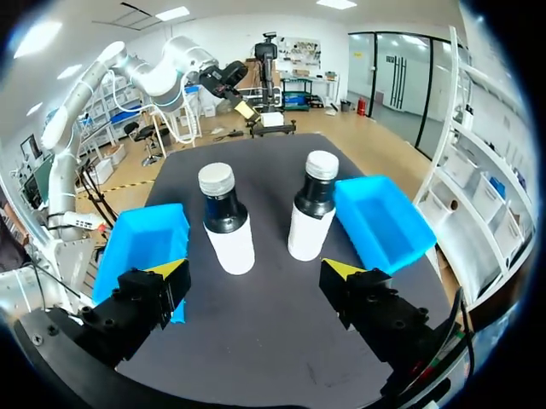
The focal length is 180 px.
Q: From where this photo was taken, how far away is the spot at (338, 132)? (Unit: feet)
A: 8.6 feet
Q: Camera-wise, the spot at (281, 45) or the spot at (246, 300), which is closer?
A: The spot at (246, 300)
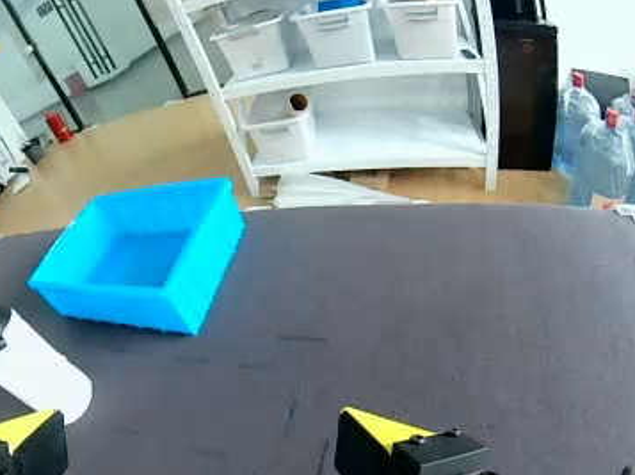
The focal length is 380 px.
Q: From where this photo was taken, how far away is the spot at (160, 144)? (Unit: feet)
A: 8.7 feet
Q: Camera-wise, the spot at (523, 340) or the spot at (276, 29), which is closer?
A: The spot at (523, 340)
